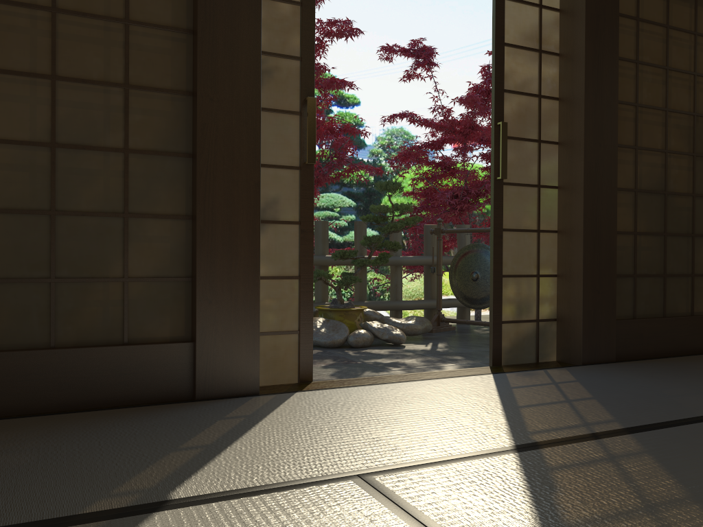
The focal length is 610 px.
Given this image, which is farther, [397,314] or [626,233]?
[397,314]

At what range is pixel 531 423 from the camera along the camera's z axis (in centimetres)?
207

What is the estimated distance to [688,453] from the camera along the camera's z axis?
1.77m

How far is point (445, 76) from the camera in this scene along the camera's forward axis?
9.88 meters

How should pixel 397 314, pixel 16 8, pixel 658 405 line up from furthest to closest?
pixel 397 314 > pixel 658 405 > pixel 16 8

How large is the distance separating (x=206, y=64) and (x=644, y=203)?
263 centimetres

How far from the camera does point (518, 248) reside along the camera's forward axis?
131 inches

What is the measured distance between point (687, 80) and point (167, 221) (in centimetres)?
324

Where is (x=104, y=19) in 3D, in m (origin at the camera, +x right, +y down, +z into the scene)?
(-0.94, -0.93, 2.32)

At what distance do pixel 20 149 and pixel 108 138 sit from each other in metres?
0.30

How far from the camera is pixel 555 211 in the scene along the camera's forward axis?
3.45 meters

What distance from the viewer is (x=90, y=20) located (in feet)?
7.56

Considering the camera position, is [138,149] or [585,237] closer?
[138,149]

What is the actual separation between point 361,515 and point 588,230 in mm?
2436

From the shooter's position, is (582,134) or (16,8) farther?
(582,134)

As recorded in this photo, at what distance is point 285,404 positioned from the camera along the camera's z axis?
2.32m

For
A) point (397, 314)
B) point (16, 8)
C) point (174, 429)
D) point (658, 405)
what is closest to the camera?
point (174, 429)

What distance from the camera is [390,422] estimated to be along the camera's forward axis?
2.08 metres

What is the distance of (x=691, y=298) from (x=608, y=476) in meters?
2.67

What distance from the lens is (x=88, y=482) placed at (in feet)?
4.95

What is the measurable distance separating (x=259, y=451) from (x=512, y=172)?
2.19 metres

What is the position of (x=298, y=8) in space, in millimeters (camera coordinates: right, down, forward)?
(-243, -1163, 2776)

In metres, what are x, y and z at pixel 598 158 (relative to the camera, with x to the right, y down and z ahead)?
(1.34, -0.57, 3.30)
